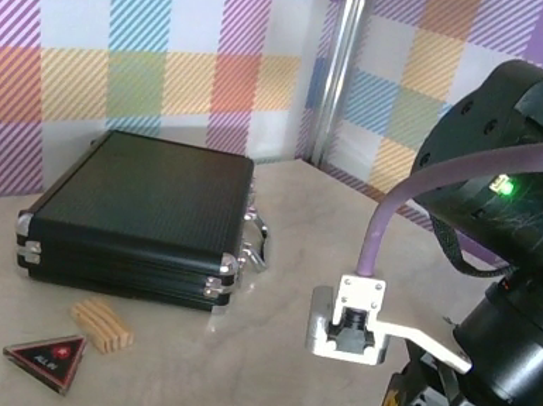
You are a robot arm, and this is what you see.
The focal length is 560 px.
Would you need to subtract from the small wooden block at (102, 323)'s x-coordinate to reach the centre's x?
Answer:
no
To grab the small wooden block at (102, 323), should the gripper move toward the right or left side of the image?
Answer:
left
